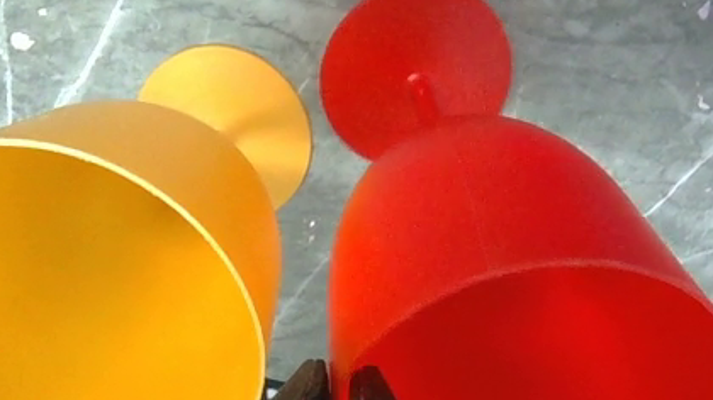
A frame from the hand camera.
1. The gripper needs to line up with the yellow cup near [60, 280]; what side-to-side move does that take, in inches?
3.3 inches left
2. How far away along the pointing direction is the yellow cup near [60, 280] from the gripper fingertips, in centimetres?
4.0 centimetres
